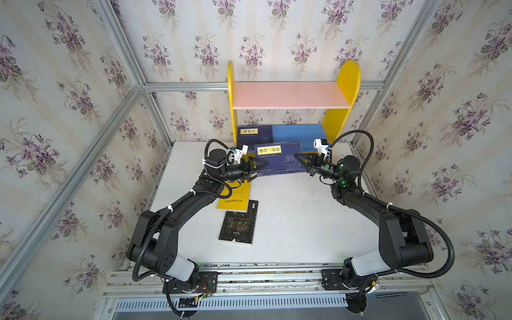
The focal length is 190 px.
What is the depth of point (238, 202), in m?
0.938
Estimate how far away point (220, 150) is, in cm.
67.4
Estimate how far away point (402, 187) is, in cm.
91.0
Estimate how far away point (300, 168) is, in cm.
73.7
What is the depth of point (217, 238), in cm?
84.9
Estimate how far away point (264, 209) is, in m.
0.943
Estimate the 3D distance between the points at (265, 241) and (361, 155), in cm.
83.6
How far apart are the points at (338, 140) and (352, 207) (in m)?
0.264
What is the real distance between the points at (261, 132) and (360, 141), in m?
0.678
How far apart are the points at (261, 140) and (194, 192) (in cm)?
53.2
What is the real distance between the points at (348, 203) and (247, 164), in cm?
36.5
